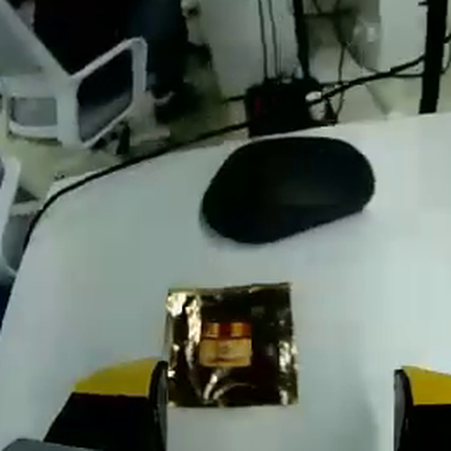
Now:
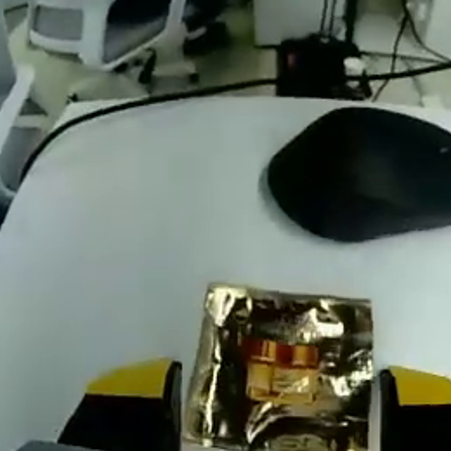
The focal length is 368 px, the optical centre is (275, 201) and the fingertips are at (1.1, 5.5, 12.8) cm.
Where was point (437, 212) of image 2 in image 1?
[339, 205]
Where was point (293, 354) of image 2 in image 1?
[231, 330]
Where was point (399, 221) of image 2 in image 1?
[307, 218]
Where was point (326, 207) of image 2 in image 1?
[244, 220]
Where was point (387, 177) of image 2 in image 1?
[293, 187]
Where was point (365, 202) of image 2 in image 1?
[273, 210]
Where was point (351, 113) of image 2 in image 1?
[256, 146]
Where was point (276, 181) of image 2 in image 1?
[208, 209]
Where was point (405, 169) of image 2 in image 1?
[307, 177]
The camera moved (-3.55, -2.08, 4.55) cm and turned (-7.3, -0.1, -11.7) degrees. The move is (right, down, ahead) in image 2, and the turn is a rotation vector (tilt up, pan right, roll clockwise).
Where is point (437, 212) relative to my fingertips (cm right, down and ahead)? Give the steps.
In image 1: (339, 205)
Lens distortion: too large to triangulate
Estimated depth ~ 15.0 cm
Right of the camera ~ 7.1 cm
Down from the camera ~ 0.5 cm
From the fingertips = (right, down, depth) - fingertips = (7.1, 0.5, 15.0) - (1.1, 5.5, 12.8) = (6.0, -5.0, 2.2) cm
Between the fingers? no
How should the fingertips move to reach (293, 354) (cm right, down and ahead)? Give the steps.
In image 1: (231, 330)
Lens distortion: large, but it has little effect on this depth
With the camera's turn undone = (231, 330) rotated by (7.3, 0.1, 11.7) degrees = (213, 269)
Parallax in y = 269 - 354 = -85 px
Pixels from centre = 269 - 201 = 68 px
Depth = (focal length * move down - pixels from centre * move ahead) / parallax = (368 * (-2.08) - 68 * 4.55) / (-85) = (-765.44 - 309.4) / (-85) = -1074.84 / (-85) = 12.6 cm
Right of the camera ~ 0.6 cm
Down from the camera ~ 5.6 cm
From the fingertips = (right, down, depth) - fingertips = (0.6, 5.6, 12.6) - (1.1, 5.5, 12.8) = (-0.5, 0.1, -0.2) cm
Between the fingers? yes
